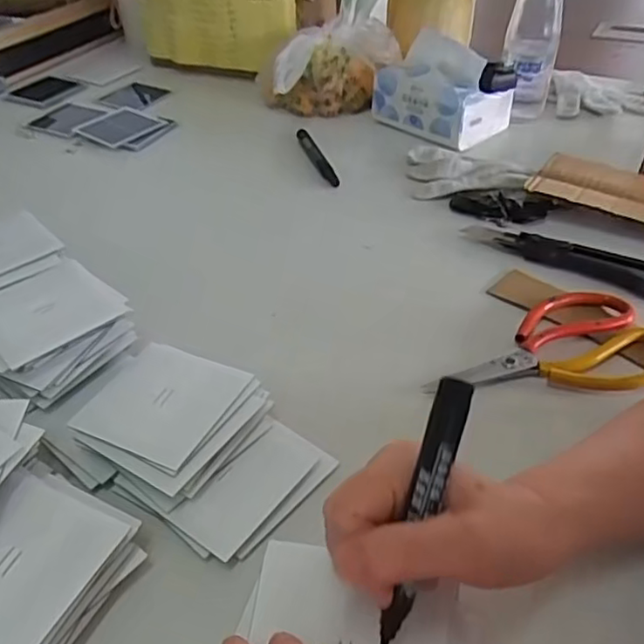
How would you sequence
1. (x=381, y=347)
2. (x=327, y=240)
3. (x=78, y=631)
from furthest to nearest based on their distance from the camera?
(x=327, y=240) → (x=381, y=347) → (x=78, y=631)

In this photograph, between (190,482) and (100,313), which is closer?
(190,482)

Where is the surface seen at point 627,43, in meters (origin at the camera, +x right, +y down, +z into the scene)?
(0.481, -0.439, 1.044)

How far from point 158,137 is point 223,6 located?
217mm

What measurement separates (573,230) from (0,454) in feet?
1.700

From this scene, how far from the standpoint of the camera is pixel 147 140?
0.775 meters

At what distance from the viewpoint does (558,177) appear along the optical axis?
2.126 feet

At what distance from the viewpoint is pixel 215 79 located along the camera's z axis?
918mm

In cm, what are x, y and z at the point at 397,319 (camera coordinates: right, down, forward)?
(6.2, -0.1, 52.5)

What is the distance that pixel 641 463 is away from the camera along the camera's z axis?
12.37 inches

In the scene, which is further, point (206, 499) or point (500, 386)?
point (500, 386)

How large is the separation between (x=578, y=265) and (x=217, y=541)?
1.265 ft

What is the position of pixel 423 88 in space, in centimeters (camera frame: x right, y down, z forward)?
(11.3, -26.2, 72.9)

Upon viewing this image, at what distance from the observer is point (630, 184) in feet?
2.126

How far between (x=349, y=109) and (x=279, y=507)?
0.596 meters

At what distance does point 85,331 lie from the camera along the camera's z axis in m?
0.438

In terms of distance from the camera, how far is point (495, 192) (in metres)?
0.652

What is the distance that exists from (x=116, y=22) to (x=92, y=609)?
0.996 metres

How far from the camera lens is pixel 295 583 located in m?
0.299

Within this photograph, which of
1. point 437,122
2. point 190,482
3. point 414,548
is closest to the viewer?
point 414,548

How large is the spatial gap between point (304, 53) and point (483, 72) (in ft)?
0.665

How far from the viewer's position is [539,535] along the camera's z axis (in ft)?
0.871

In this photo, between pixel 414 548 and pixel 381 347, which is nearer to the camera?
pixel 414 548
